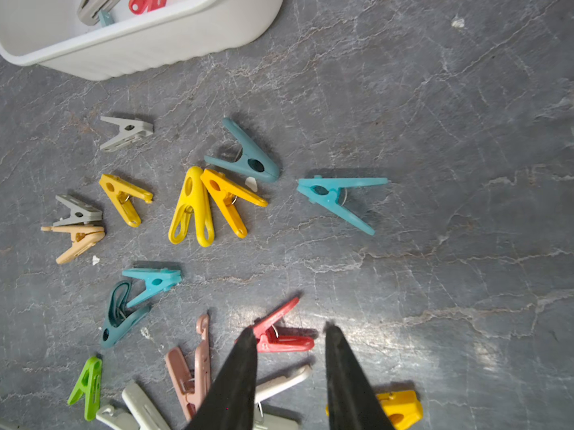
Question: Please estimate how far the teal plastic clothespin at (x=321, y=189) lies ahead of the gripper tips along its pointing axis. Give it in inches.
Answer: 4.0 in

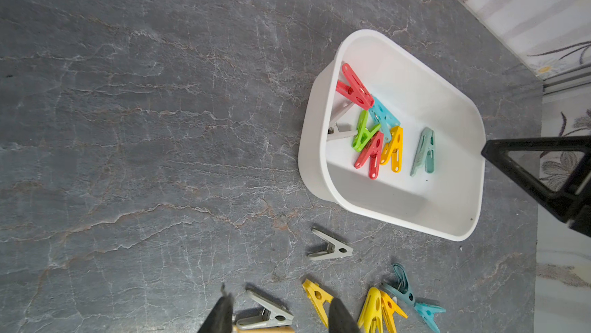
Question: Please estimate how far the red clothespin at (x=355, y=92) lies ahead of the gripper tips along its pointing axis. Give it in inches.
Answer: 8.1 in

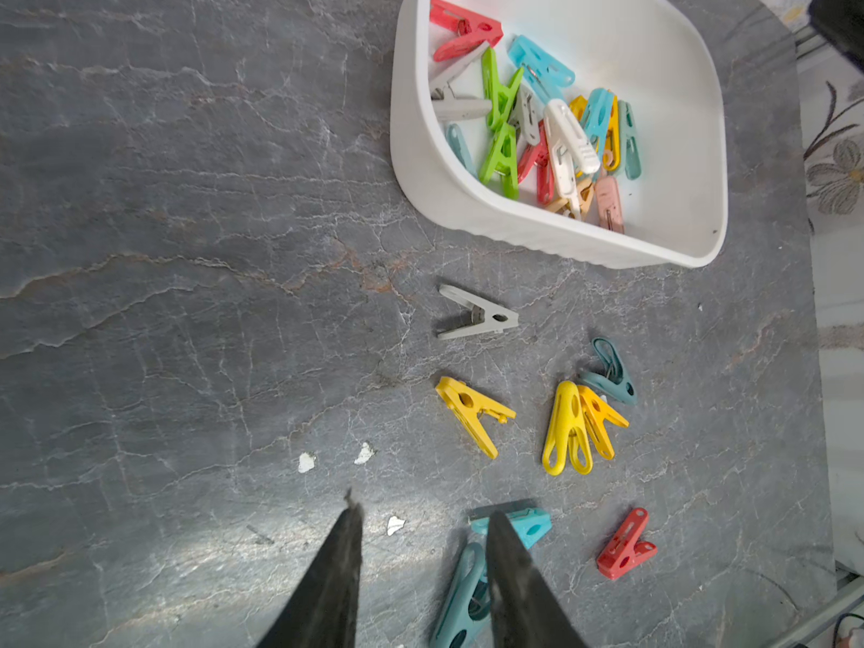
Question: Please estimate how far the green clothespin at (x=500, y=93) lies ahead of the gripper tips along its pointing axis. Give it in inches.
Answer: 8.3 in

